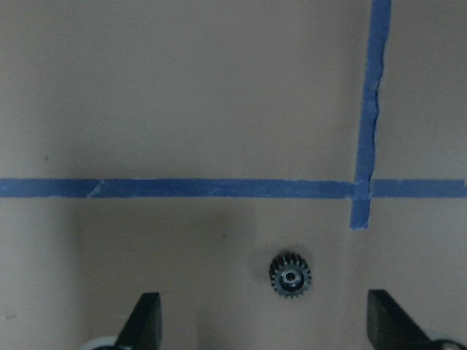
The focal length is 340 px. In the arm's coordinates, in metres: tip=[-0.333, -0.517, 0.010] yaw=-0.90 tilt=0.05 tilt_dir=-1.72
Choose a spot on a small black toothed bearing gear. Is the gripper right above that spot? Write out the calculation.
Small black toothed bearing gear: pixel (289, 270)
Going straight down, the gripper lands at: (256, 273)
Gap right in the picture ~ 0.017 m
Gap up in the picture ~ 0.005 m
Picture right, in the arm's axes = (cos(yaw), sin(yaw)) = (cos(-0.90), sin(-0.90)) = (0.622, -0.783)
Picture up, in the arm's axes = (-sin(yaw), cos(yaw)) = (0.783, 0.622)
Move = gap right * picture right + gap up * picture up = 0.017 * (0.622, -0.783) + 0.005 * (0.783, 0.622) = (0.014, -0.010) m
New position = tip + move = (-0.333, -0.517) + (0.014, -0.010) = (-0.319, -0.527) m
Length of the move = sqrt(0.014**2 + (-0.010)**2) = 0.017 m
Lined up (within 0.02 m)? 0.017 < 0.02, so yes
